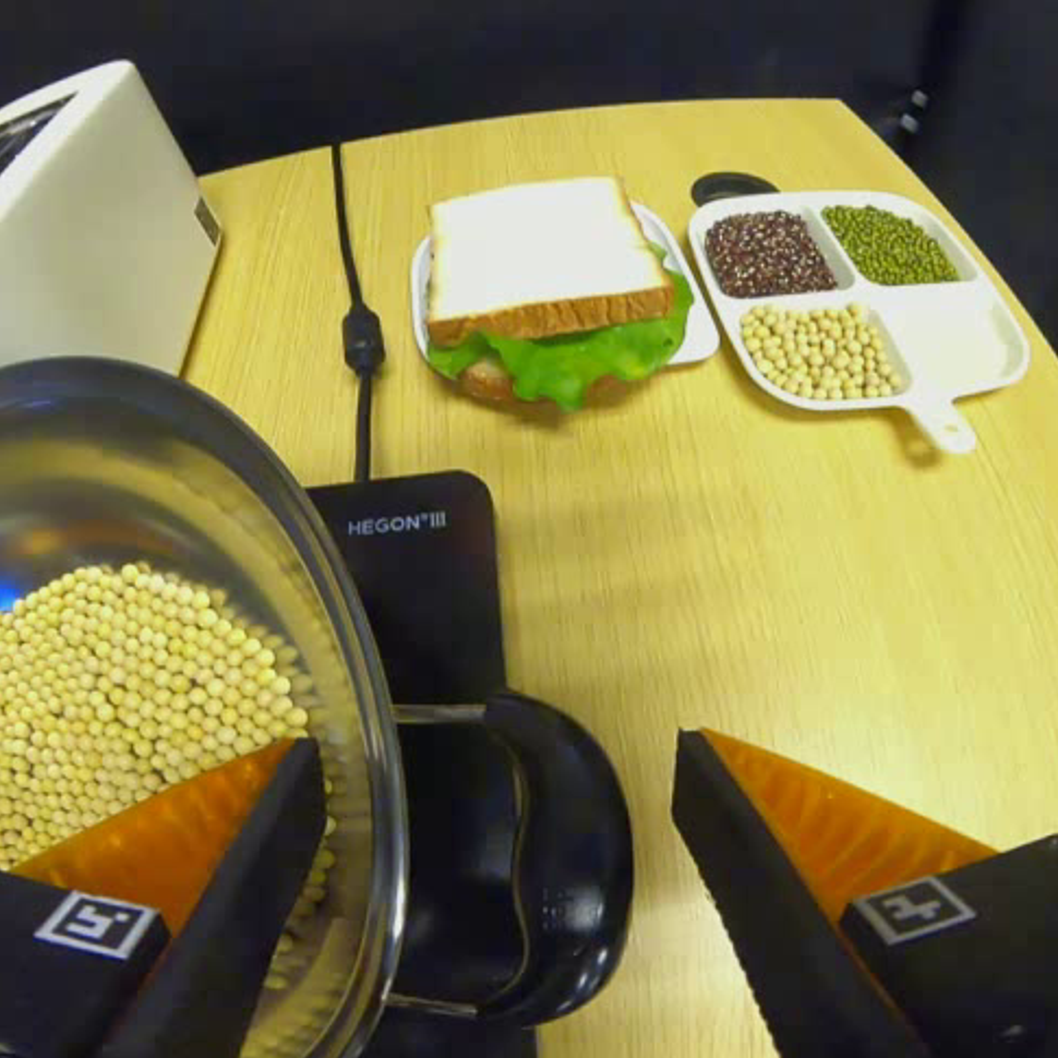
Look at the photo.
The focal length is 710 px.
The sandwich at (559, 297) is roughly 10.9 centimeters across.
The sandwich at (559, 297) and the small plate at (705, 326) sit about 7.3 centimeters from each other.
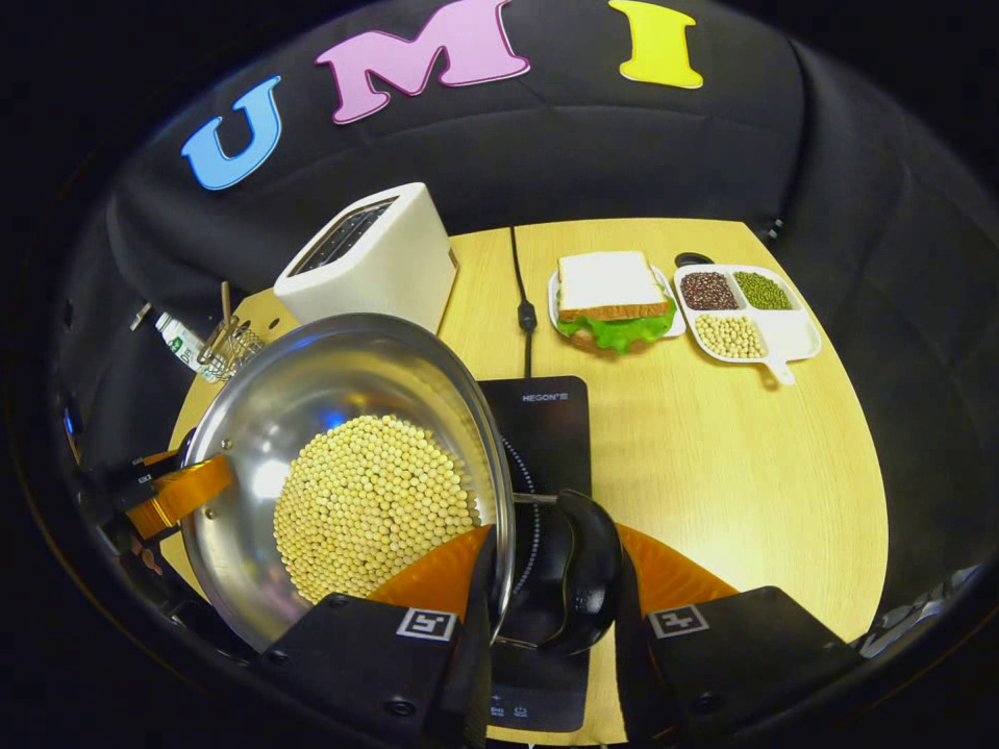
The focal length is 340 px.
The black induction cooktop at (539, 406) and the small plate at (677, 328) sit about 16.4 centimeters from each other.
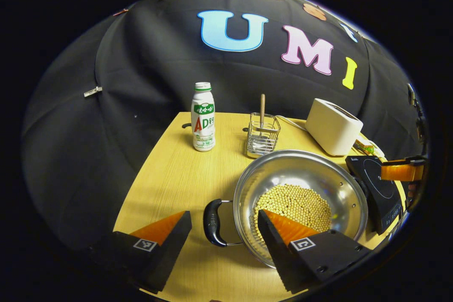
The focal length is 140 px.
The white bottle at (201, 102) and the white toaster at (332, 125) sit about 42.2 centimeters from each other.
